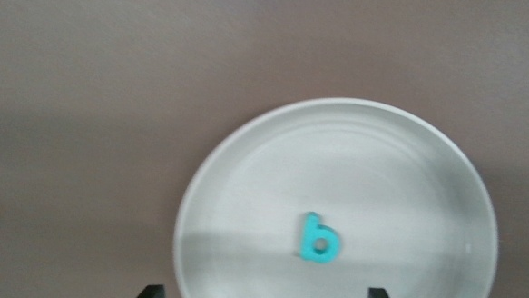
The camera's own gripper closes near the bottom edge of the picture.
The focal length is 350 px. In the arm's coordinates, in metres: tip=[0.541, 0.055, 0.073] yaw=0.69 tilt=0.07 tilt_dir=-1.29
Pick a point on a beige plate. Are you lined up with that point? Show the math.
Beige plate: at (435, 176)
Spot straight below the gripper: (278, 237)
Offset right in the image ≈ 0.100 m
Offset up in the image ≈ 0.042 m
Image right, in the arm's axes = (cos(yaw), sin(yaw)) = (cos(0.69), sin(0.69)) = (0.771, 0.637)
Image up, in the arm's axes = (-sin(yaw), cos(yaw)) = (-0.637, 0.771)
Move = offset right * image right + offset up * image up = 0.100 * (0.771, 0.637) + 0.042 * (-0.637, 0.771) = (0.050, 0.096) m
Target = tip + move = (0.541, 0.055) + (0.050, 0.096) = (0.591, 0.151) m
Length of the move = sqrt(0.050^2 + 0.096^2) = 0.108 m
Lined up (within 0.02 m)? 0.108 >= 0.02, so no
